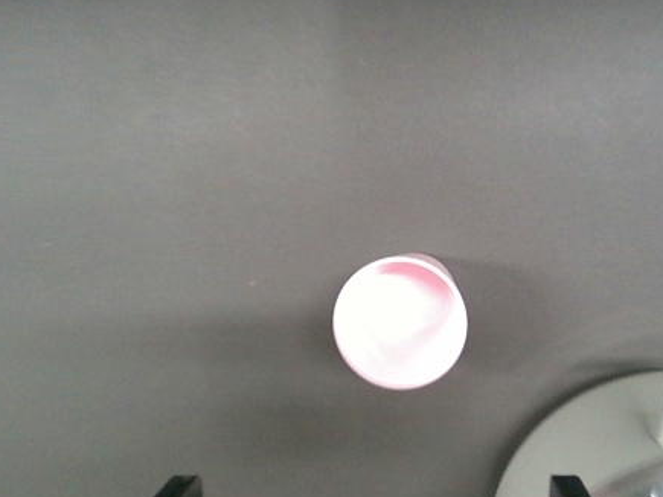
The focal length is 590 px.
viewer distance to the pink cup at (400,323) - 394 mm
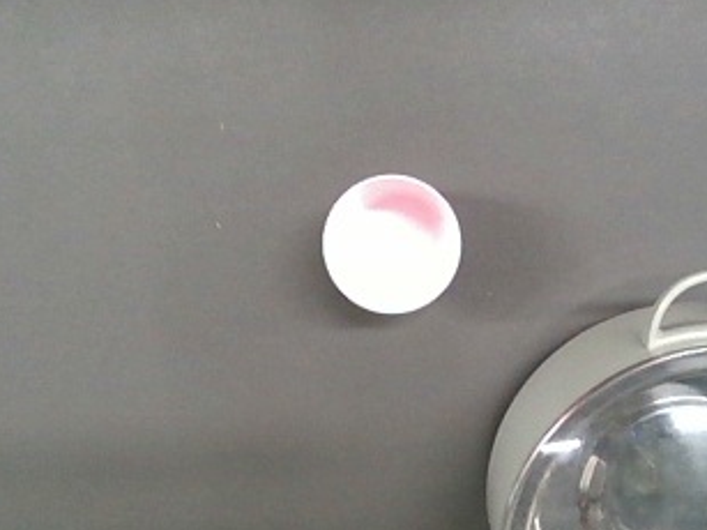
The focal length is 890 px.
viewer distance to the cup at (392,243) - 537 mm
